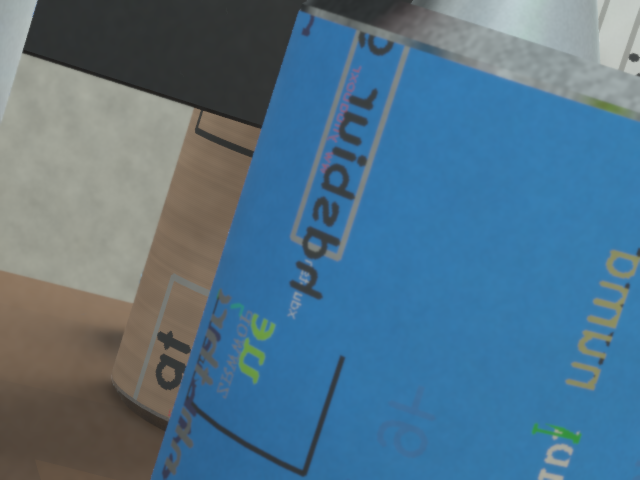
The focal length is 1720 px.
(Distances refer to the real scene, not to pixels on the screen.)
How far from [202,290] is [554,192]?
255mm

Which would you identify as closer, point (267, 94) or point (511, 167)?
point (511, 167)

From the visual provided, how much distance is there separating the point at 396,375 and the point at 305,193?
26 millimetres

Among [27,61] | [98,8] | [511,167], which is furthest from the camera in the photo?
[27,61]

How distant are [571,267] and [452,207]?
0.052 ft

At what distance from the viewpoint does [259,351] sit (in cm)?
21.3

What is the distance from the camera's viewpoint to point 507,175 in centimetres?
20.0

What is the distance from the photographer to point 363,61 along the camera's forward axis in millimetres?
207

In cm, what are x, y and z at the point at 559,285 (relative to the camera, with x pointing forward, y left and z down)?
(20.2, -2.8, 0.5)

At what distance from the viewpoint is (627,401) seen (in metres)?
0.210

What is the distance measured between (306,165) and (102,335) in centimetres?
34.1

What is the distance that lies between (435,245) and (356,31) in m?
0.029

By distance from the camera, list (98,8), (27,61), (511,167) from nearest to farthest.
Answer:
(511,167) → (98,8) → (27,61)

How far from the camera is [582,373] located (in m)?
0.205

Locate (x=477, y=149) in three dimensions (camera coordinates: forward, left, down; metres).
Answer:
(0.200, -0.018, -0.011)

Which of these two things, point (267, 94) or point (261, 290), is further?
point (267, 94)

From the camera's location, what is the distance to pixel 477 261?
0.660ft

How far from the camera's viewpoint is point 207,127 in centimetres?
45.3

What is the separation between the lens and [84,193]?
3800 millimetres

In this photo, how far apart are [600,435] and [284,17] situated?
214mm

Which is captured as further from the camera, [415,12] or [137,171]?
[137,171]

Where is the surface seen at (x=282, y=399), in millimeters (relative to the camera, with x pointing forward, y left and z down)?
(210, 5, 20)

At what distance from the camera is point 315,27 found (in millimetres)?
217
